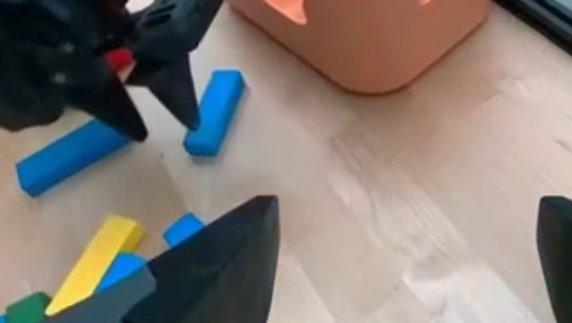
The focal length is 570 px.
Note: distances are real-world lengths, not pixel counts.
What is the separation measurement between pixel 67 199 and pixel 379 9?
27.9cm

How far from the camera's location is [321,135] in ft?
1.39

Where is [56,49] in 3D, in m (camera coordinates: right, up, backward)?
(-0.126, 0.063, -0.327)

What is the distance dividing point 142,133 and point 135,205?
0.05m

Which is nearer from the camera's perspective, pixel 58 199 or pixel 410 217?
pixel 410 217

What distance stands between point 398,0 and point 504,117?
117 millimetres

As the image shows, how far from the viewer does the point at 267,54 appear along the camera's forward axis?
490 mm

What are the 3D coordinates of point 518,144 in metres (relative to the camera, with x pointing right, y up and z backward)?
(0.160, 0.012, -0.371)

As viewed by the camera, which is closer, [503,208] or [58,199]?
[503,208]

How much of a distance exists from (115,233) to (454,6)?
0.28 metres

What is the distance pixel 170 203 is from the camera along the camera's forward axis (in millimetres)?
428

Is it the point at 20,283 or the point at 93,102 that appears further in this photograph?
the point at 20,283

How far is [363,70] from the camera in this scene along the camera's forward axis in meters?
0.40

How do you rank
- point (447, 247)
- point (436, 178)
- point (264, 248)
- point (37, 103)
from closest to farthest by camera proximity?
point (264, 248) < point (37, 103) < point (447, 247) < point (436, 178)

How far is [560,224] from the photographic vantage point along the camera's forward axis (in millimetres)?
90

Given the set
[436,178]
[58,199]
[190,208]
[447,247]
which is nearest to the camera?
[447,247]

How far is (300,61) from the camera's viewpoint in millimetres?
475

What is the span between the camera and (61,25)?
1.095 ft

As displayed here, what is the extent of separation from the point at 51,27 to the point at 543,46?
0.34 meters

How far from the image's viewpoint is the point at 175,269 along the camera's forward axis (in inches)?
3.01

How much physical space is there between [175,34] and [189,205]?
14.2 cm

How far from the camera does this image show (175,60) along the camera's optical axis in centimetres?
33.9

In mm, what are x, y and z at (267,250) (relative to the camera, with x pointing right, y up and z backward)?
(-3, -15, -98)
